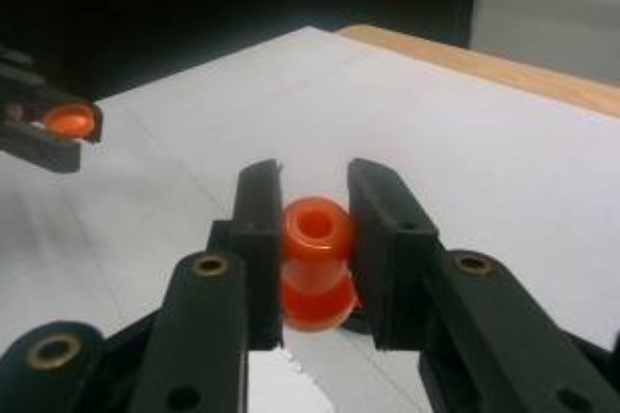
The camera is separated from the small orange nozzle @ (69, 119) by 24.4 cm.
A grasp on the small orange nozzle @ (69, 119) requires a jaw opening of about 2.6 cm.
